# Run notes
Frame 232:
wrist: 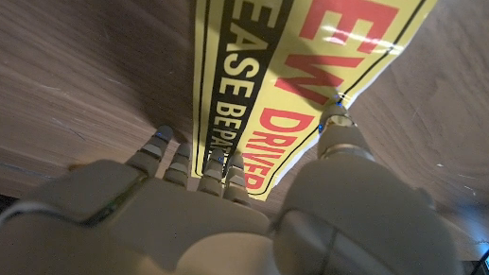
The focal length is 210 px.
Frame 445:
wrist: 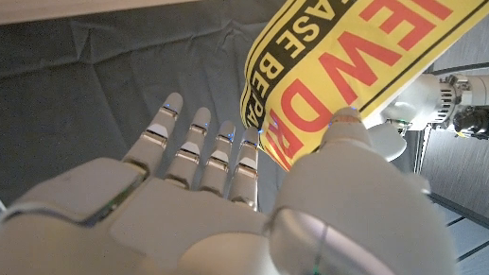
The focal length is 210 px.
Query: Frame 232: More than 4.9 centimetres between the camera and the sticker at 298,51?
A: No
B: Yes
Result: B
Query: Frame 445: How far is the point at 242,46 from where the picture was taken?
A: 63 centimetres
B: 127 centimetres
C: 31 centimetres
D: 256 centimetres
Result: A
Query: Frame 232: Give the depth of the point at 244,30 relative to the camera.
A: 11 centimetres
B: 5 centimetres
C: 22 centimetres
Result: A
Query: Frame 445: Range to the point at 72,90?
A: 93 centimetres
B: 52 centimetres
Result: B
